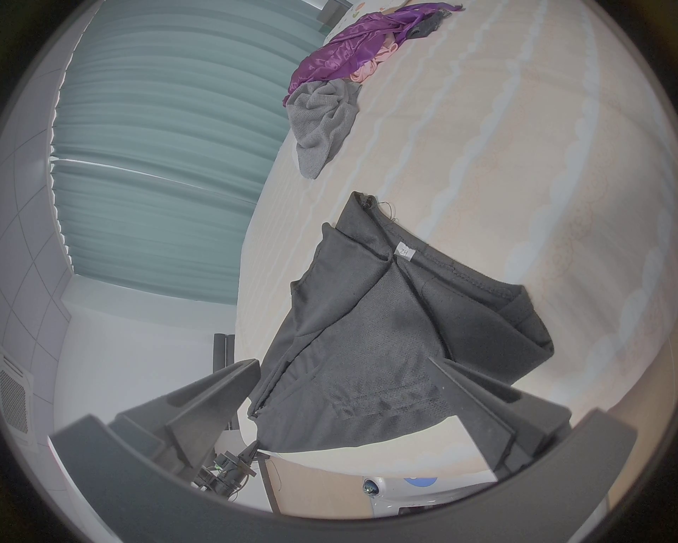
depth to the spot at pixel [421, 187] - 153 mm
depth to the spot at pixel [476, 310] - 98 mm
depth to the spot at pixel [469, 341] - 96 mm
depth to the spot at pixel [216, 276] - 2022 mm
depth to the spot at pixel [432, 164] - 145 mm
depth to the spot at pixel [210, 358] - 1857 mm
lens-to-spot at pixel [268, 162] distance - 1299 mm
